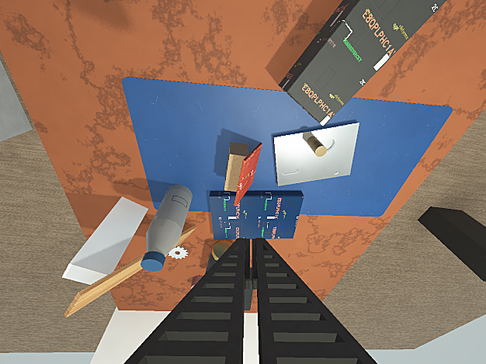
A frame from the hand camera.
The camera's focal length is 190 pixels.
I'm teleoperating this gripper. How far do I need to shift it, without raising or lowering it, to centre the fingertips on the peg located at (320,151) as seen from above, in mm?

133

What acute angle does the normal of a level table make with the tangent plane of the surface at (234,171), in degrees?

90

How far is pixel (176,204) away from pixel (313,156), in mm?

266

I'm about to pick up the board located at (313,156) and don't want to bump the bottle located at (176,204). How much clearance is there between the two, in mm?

181

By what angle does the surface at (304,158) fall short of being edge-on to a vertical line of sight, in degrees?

90

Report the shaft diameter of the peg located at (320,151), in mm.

19

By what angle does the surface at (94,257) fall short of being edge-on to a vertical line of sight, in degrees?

0

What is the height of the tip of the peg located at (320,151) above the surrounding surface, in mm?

43

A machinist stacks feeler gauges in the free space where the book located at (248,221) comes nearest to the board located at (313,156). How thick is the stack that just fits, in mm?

19

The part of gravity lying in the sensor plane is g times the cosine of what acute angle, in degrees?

56

